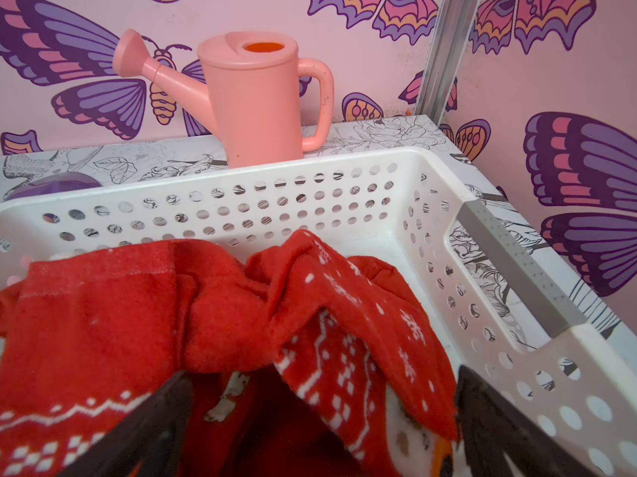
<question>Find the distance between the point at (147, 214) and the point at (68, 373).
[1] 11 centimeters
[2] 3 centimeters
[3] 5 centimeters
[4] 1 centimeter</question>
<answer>[1] 11 centimeters</answer>
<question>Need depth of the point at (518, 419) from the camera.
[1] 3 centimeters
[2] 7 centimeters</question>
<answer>[2] 7 centimeters</answer>
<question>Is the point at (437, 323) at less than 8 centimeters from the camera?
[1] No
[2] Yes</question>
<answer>[1] No</answer>
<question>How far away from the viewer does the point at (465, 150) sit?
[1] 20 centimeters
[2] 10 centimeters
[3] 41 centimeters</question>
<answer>[3] 41 centimeters</answer>
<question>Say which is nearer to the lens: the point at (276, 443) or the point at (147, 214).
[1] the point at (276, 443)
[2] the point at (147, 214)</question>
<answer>[1] the point at (276, 443)</answer>
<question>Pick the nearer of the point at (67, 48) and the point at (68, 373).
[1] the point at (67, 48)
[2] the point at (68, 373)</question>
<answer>[2] the point at (68, 373)</answer>
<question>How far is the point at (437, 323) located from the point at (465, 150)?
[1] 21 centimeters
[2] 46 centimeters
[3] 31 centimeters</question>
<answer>[3] 31 centimeters</answer>
